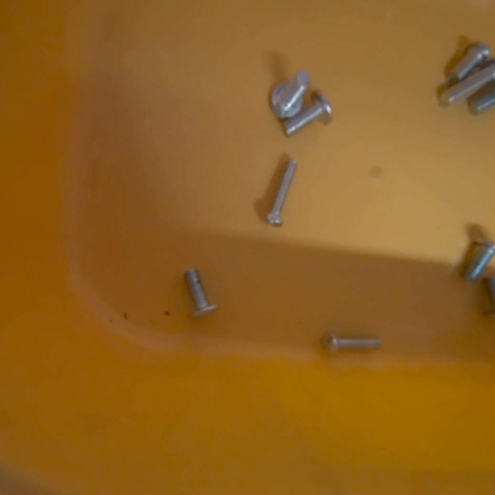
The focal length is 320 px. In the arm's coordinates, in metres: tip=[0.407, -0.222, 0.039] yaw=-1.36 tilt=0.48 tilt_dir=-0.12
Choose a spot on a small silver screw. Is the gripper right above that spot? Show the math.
Small silver screw: pixel (205, 308)
Spot straight below the gripper: (203, 423)
Gap right in the picture ≈ 0.000 m
Gap up in the picture ≈ 0.040 m
Picture right, in the arm's axes = (cos(yaw), sin(yaw)) = (cos(-1.36), sin(-1.36)) = (0.209, -0.978)
Picture up, in the arm's axes = (-sin(yaw), cos(yaw)) = (0.978, 0.209)
Move = gap right · picture right + gap up · picture up = 0.000 · (0.209, -0.978) + 0.040 · (0.978, 0.209) = (0.039, 0.008) m
Target = tip + move = (0.407, -0.222) + (0.039, 0.008) = (0.446, -0.214) m
Length of the move = √(0.039² + 0.008²) = 0.040 m
Lined up (within 0.02 m)? 0.040 ≥ 0.02, so no
